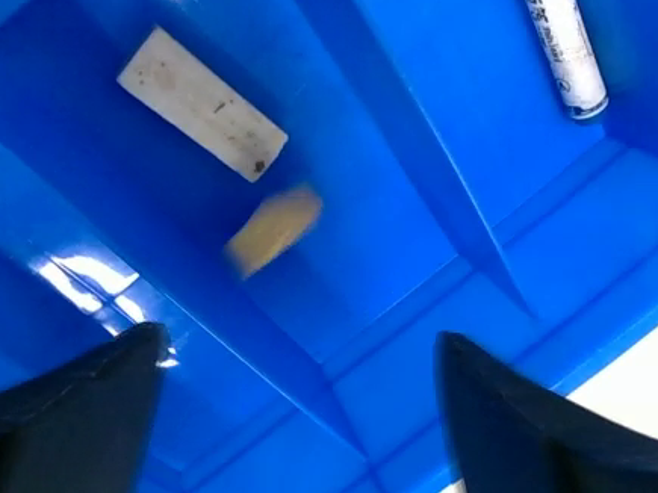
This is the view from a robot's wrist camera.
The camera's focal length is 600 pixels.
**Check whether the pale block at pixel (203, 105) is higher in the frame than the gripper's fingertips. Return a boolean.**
True.

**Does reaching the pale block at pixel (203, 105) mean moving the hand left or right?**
Left.

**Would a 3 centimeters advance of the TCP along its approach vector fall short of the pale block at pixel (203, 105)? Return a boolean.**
True

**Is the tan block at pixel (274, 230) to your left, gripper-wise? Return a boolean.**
True

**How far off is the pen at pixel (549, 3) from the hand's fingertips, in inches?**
5.9 inches.

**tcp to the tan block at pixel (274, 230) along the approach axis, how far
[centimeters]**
6.1 centimeters.

